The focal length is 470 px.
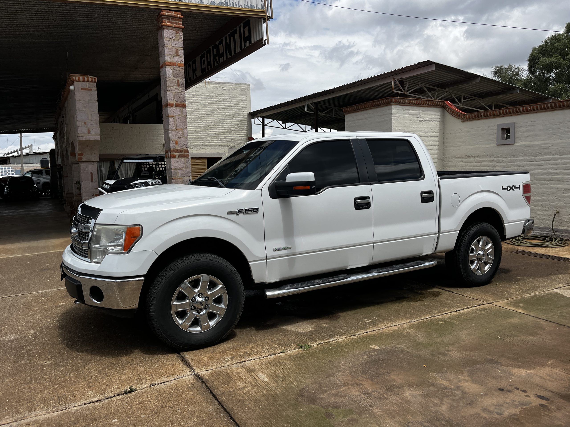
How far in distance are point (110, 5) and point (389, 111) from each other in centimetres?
659

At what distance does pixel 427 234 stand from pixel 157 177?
32.5ft

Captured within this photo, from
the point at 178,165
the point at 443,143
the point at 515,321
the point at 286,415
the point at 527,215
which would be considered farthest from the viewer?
the point at 443,143

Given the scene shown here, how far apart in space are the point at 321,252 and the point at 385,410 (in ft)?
6.11

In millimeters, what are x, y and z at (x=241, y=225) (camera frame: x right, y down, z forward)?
(-399, 115, 4320)

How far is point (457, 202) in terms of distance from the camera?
572cm

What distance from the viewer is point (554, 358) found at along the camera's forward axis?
12.8 feet

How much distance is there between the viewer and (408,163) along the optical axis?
5473 mm

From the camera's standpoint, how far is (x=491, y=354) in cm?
399

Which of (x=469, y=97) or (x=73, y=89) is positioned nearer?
(x=73, y=89)

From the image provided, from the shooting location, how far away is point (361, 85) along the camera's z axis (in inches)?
600

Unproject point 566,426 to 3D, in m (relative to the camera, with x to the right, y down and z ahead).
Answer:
(1.76, 1.34, 2.92)

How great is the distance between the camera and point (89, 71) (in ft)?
55.6

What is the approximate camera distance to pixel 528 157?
33.2ft

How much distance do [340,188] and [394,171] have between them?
33.5 inches

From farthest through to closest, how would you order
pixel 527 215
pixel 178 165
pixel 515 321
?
pixel 178 165
pixel 527 215
pixel 515 321

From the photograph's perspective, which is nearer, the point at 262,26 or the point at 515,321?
the point at 515,321

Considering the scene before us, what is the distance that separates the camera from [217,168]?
17.7ft

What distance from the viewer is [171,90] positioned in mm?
9969

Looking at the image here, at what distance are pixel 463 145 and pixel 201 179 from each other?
27.4 feet

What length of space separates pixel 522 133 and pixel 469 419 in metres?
8.80

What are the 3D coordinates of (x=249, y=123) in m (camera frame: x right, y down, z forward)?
(-1.78, -4.49, 23.23)

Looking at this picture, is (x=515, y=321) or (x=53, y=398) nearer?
(x=53, y=398)
